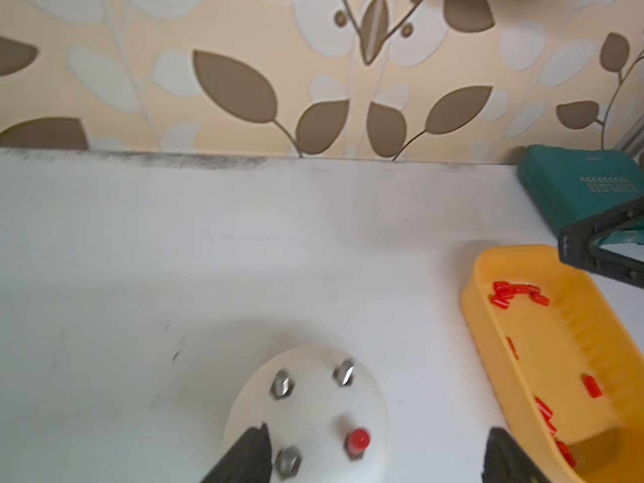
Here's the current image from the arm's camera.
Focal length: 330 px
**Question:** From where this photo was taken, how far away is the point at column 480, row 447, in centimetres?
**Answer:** 30 cm

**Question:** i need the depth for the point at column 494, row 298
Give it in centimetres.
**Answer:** 39 cm

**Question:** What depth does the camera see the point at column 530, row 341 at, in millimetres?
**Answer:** 368 mm

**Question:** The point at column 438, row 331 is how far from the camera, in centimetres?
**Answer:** 37 cm

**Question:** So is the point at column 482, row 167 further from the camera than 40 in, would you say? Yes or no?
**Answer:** no

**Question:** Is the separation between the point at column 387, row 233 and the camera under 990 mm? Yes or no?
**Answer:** yes

